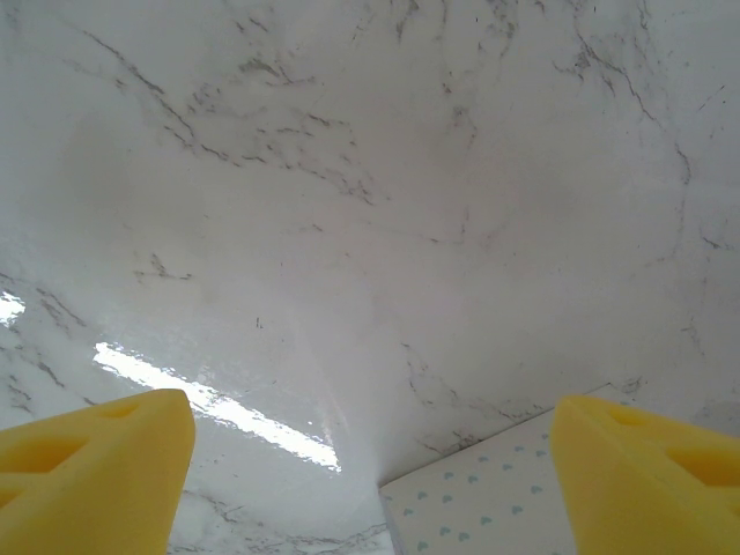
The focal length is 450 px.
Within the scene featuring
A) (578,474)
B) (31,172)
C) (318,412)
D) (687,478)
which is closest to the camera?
(687,478)

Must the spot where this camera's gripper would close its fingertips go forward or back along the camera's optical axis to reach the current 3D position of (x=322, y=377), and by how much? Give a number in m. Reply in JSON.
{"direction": "forward", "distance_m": 0.056}

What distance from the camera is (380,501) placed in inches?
6.90

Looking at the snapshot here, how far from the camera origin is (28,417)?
0.126 m

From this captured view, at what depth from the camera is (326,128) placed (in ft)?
0.423

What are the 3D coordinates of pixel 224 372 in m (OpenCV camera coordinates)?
(-0.045, 0.030, 0.141)

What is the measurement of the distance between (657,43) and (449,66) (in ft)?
0.263

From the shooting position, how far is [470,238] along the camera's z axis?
0.154 meters

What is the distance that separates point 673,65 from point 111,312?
202 millimetres

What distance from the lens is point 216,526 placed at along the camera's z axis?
15.6cm

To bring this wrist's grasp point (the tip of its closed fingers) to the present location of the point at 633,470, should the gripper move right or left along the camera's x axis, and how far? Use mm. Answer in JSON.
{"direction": "right", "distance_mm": 39}

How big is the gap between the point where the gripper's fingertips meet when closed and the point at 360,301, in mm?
57

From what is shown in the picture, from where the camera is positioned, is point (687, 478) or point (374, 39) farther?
point (374, 39)

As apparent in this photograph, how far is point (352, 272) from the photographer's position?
0.144 meters

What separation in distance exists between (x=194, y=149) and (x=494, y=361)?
127 mm

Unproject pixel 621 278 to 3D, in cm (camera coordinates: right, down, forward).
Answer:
(10.2, 0.1, 18.0)

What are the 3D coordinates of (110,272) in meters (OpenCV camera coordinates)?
(-0.070, -0.001, 0.122)

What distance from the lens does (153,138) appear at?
11.6 centimetres

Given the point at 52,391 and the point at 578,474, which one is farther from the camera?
the point at 52,391

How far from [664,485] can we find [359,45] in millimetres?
120

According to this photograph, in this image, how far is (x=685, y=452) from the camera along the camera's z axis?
6.9 cm

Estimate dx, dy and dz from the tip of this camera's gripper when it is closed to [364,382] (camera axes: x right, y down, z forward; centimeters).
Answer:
(-0.2, 0.7, 6.2)

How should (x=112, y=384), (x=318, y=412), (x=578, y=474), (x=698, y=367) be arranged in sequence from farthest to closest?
(x=698, y=367)
(x=318, y=412)
(x=112, y=384)
(x=578, y=474)

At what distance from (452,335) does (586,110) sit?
0.297 feet

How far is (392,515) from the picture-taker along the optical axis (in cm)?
16.2

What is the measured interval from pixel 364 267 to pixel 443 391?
6.0 centimetres
